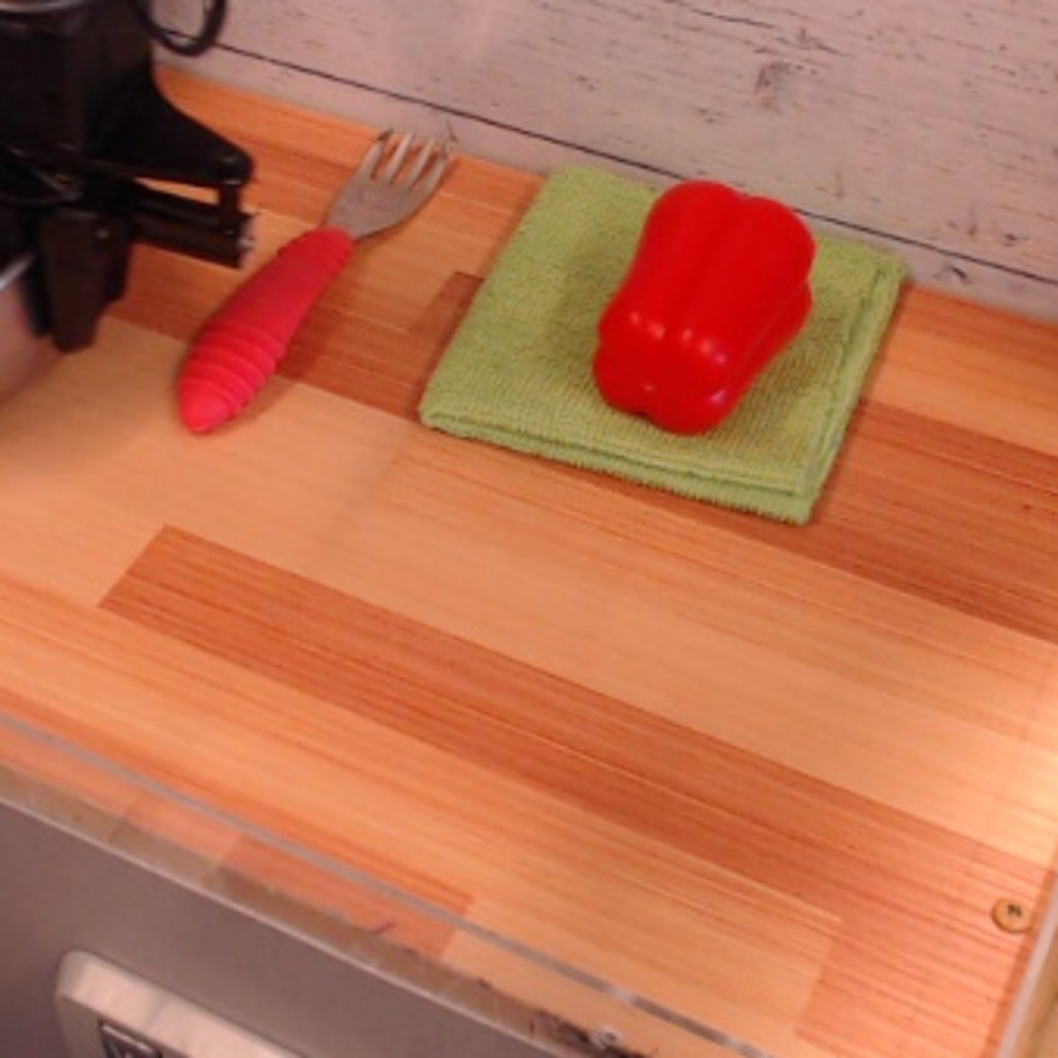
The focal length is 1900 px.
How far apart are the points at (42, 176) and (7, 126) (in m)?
0.024
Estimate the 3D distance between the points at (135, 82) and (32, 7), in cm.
5.8
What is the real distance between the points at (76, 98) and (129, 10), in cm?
3.1
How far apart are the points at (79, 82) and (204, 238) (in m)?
0.049
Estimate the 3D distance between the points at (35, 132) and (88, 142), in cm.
1.2
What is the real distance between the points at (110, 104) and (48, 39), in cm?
3.6
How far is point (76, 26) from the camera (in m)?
0.419
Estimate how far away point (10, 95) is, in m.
0.434
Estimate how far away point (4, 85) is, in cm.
43.2
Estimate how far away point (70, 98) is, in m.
0.430
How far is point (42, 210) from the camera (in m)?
0.467
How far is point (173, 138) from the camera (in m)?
0.448
